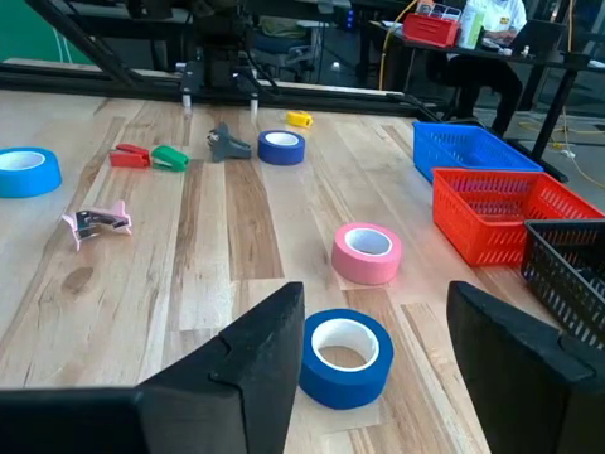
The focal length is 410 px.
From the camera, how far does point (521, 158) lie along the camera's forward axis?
486 mm

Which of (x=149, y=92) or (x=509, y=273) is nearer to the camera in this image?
(x=509, y=273)

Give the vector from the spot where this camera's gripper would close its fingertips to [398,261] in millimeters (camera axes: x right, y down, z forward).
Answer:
(64, 12, 243)

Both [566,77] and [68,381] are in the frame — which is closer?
[68,381]

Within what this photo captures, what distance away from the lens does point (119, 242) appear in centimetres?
36.4

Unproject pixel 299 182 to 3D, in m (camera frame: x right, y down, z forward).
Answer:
(-0.002, -0.054, 0.494)

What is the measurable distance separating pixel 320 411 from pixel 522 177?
363mm

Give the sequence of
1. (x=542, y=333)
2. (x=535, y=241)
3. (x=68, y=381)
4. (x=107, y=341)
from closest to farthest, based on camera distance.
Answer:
(x=542, y=333) → (x=68, y=381) → (x=107, y=341) → (x=535, y=241)

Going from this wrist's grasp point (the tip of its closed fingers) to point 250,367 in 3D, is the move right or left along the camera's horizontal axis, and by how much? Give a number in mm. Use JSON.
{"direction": "left", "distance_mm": 29}

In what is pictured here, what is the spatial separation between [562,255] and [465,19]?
8.304 ft

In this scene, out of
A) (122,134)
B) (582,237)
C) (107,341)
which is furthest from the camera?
(122,134)

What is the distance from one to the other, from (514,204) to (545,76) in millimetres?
5109

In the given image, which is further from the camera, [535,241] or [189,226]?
[189,226]

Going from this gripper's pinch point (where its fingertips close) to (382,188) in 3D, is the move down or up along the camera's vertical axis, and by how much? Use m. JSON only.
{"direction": "up", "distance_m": 0.067}

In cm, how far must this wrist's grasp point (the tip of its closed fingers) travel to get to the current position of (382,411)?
17.2

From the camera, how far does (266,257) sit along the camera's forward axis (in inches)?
14.40

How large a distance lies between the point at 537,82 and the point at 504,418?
5.57m

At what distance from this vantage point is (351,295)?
33.4cm

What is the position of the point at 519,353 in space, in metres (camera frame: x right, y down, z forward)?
(0.038, 0.022, 0.066)

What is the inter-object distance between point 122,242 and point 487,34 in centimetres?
287.1

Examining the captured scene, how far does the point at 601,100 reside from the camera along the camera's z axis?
4.29m

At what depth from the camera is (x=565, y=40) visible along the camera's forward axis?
2670mm

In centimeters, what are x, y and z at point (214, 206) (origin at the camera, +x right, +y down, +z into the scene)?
(-8.9, -2.2, 43.0)

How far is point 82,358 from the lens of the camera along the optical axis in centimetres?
26.5

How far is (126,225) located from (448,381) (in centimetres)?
28.6

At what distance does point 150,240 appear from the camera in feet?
1.22

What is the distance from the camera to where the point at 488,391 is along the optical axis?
0.08m
